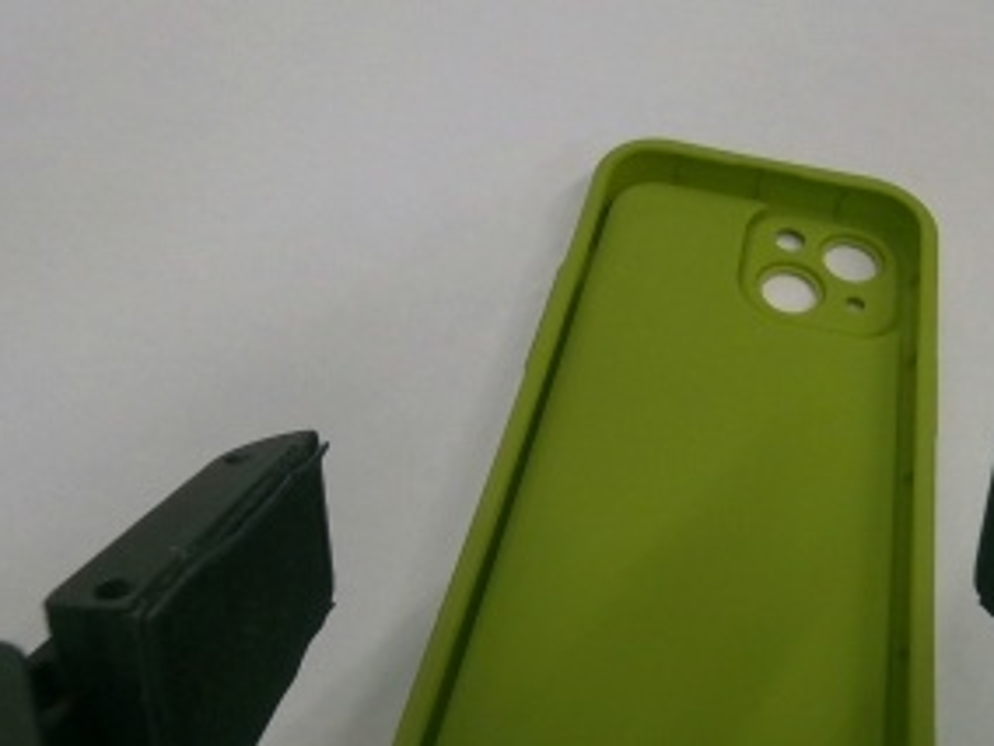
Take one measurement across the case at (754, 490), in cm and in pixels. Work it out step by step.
Real size ≈ 8.1 cm
Edges: (484, 490), (932, 490)
Size in pixels = 932 - 484 = 448 px
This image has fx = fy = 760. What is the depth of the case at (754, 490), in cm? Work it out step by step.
Distance from the camera = focal length * real size / size in pixels = 760 * 8.1 / 448 = 13.7 cm
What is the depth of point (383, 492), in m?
0.14
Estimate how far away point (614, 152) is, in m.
0.18
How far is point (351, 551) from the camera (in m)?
0.14
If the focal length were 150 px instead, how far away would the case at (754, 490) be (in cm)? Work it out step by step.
Distance from the camera = focal length * real size / size in pixels = 150 * 8.1 / 448 = 2.7 cm
